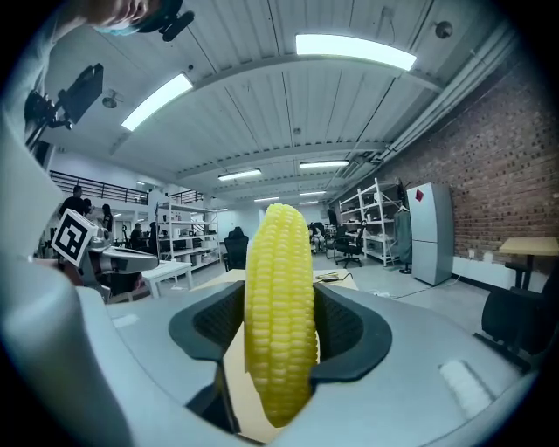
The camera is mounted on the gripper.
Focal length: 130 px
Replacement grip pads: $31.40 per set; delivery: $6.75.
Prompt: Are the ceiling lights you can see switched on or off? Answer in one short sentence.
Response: The ceiling lights are switched on.

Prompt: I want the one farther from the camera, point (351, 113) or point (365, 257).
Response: point (365, 257)

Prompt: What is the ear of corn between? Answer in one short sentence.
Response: The corn is between the two dark jaws of your gripper.

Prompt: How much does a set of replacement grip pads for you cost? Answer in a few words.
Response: $31.40 per set

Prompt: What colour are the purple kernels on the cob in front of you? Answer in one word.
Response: Yellow

